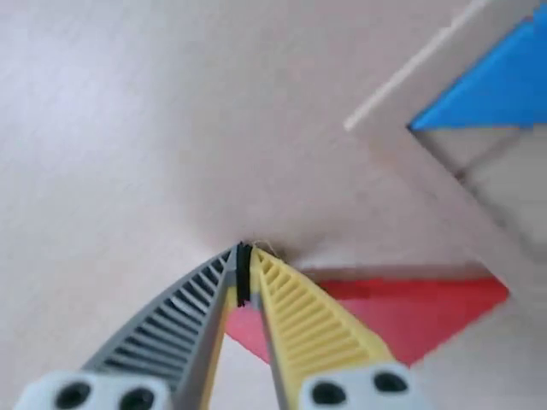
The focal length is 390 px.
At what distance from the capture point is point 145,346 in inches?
3.33

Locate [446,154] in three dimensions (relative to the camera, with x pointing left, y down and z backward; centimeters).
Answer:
(-4.8, -1.2, -10.2)

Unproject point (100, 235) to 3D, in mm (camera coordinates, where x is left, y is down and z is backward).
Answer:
(53, 12, -127)

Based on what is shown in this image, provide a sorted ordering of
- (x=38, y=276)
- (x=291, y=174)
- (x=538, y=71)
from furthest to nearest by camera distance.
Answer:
(x=38, y=276) → (x=291, y=174) → (x=538, y=71)

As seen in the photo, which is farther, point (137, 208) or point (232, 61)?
point (137, 208)

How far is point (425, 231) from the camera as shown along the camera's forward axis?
0.391ft

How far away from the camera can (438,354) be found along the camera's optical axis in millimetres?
136

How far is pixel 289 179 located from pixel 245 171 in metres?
0.013

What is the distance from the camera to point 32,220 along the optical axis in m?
0.128

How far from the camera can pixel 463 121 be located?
0.314 ft

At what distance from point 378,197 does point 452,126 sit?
0.029m

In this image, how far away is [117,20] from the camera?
0.330 feet

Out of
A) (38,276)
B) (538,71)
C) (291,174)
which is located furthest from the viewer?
(38,276)

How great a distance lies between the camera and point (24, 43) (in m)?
0.105

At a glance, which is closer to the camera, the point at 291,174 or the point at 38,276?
the point at 291,174

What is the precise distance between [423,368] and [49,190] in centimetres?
14.0

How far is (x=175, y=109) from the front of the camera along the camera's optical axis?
10.9cm

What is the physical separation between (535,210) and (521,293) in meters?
0.028

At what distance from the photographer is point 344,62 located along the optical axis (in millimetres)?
100

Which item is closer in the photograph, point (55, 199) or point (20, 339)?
point (55, 199)

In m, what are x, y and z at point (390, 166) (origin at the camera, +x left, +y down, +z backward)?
(-0.034, -0.009, -0.105)

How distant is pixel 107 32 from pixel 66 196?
0.052 metres

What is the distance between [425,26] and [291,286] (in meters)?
0.074
